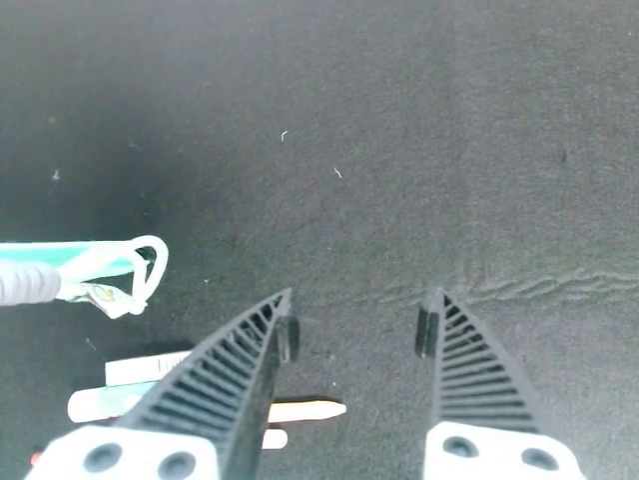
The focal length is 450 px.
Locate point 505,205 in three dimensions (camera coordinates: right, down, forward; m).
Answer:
(0.121, -0.024, 0.313)

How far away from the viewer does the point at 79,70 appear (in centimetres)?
35.8

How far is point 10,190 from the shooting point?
1.131 ft

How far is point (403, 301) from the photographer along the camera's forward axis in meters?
0.307

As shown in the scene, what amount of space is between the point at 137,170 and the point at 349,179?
16.0 cm

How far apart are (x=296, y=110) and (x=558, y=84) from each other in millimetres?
191

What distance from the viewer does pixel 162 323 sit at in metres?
0.320

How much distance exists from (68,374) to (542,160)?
366 mm

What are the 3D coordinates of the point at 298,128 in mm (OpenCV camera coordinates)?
(-24, -83, 336)

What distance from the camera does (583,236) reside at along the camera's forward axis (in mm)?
304

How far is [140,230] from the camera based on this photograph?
0.331 m

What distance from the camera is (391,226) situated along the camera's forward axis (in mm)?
317

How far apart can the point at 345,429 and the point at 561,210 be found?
0.207 meters

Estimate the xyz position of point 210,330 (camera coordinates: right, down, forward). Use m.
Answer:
(-0.084, 0.063, 0.315)

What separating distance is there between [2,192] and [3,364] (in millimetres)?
129

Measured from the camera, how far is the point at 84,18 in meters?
0.367

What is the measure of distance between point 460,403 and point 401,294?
0.222m

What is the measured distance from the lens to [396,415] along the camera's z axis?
29.5cm
